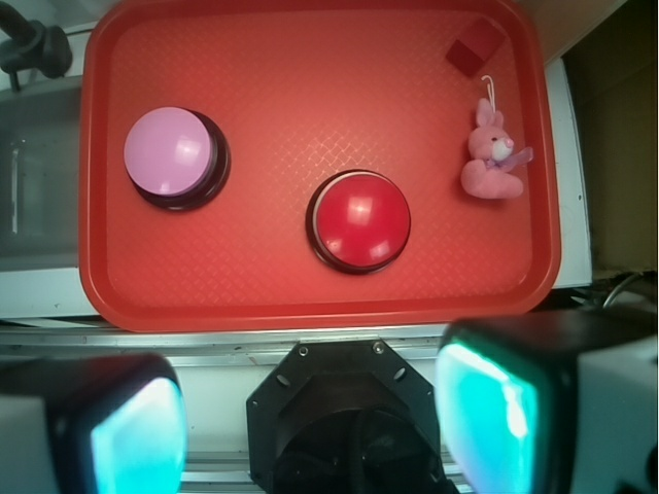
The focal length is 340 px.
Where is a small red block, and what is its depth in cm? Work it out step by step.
Pixel: (474, 46)
Endpoints: (456, 68), (493, 25)
Size in the image = sqrt((493 - 456)**2 + (68 - 25)**2) = 57 px
Real size ~ 5.1 cm
Distance = focal length * real size / size in the image = 340 * 5.1 / 57 = 30.4 cm
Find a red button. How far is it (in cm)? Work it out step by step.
Pixel: (360, 219)
Endpoints: (308, 222), (410, 222)
Size in the image = 410 - 308 = 102 px
Real size ~ 8.2 cm
Distance = focal length * real size / size in the image = 340 * 8.2 / 102 = 27.3 cm
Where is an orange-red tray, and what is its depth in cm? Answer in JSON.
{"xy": [309, 62], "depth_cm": 30.4}
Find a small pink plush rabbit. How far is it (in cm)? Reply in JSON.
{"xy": [492, 154], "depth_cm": 26.8}
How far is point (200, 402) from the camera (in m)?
0.288
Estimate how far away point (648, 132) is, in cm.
24.8
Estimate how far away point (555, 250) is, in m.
0.283
